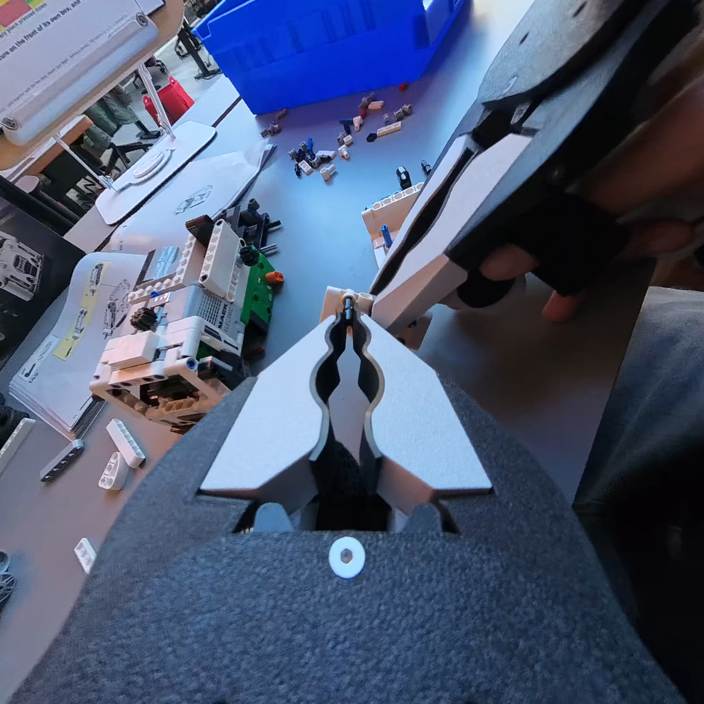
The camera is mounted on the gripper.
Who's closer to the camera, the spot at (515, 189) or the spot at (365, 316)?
The spot at (515, 189)
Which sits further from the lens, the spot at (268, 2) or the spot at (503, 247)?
The spot at (268, 2)
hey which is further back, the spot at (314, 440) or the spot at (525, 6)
The spot at (525, 6)
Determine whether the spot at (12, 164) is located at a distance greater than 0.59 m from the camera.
No
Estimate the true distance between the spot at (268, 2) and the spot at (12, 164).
0.337 m
